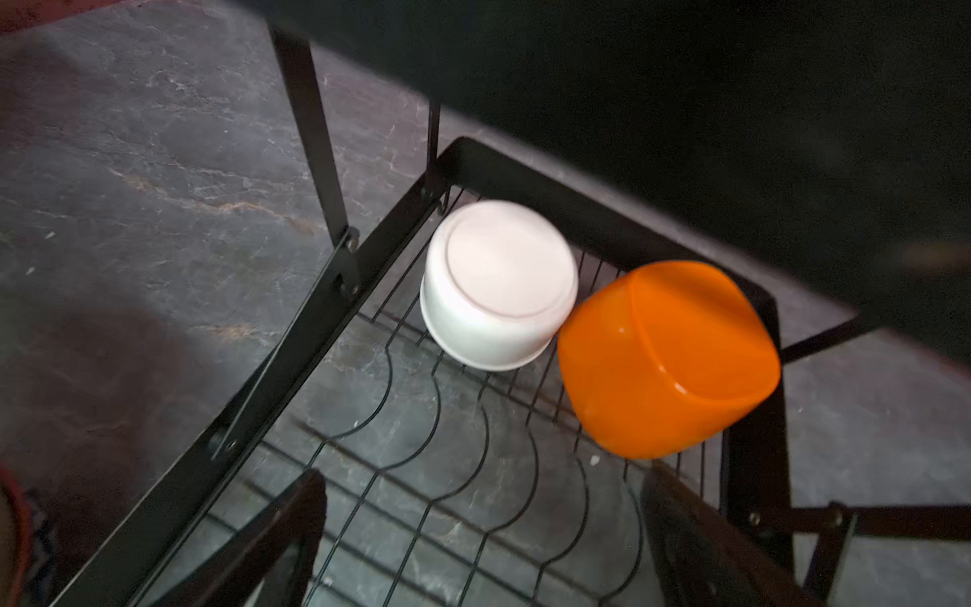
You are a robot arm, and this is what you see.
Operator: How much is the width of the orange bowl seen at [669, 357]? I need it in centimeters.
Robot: 12.1cm
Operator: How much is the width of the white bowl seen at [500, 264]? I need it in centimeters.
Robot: 9.5cm
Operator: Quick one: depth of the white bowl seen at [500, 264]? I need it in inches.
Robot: 8.6in
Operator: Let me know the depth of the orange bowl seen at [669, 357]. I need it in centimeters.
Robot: 17.8cm
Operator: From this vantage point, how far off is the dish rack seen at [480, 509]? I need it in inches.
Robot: 8.0in
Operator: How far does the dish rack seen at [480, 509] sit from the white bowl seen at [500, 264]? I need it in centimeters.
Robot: 13.9cm
